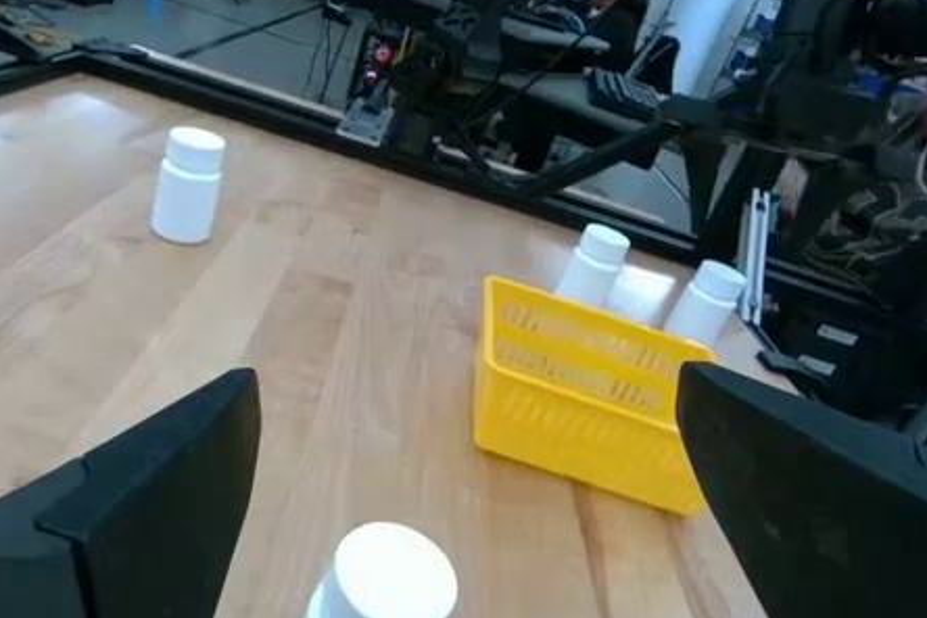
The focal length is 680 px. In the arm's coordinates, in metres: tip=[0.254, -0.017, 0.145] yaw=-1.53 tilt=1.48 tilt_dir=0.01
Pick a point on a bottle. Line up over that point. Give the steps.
Bottle: at (385, 596)
Going straight down, the gripper lands: below the picture
Gap right in the picture ≈ 0.013 m
Gap up in the picture ≈ 0.032 m
Picture right, in the arm's axes = (cos(yaw), sin(yaw)) = (cos(-1.53), sin(-1.53)) = (0.041, -0.999)
Picture up, in the arm's axes = (-sin(yaw), cos(yaw)) = (0.999, 0.041)
Move = gap right × picture right + gap up × picture up = 0.013 × (0.041, -0.999) + 0.032 × (0.999, 0.041) = (0.033, -0.012) m
Target = tip + move = (0.254, -0.017) + (0.033, -0.012) = (0.287, -0.029) m
Length of the move = √(0.033² + (-0.012)²) = 0.035 m
Lined up before moving (within 0.02 m)? 0.035 ≥ 0.02, so no
